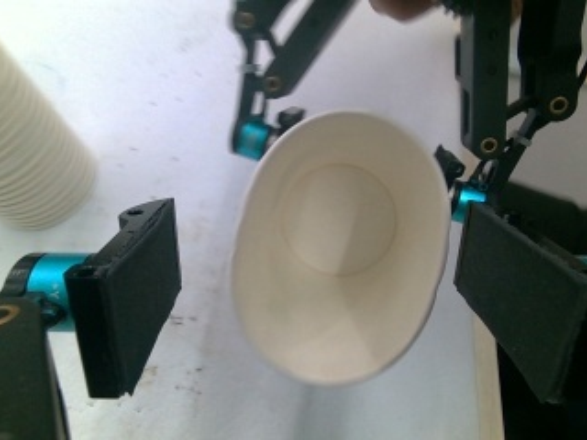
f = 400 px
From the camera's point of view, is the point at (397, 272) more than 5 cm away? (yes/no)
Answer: yes
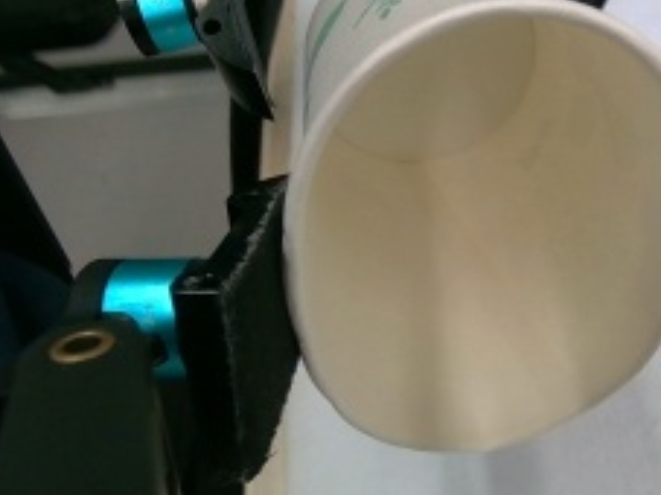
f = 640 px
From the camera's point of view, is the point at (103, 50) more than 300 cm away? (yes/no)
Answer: no
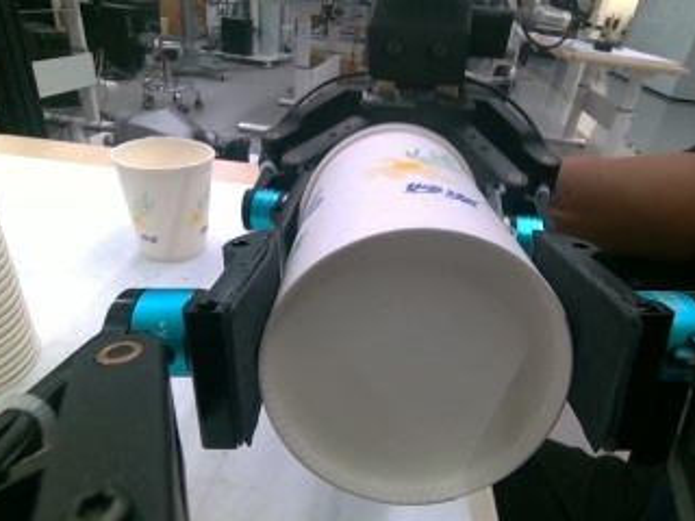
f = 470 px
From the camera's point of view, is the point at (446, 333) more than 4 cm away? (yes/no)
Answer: yes
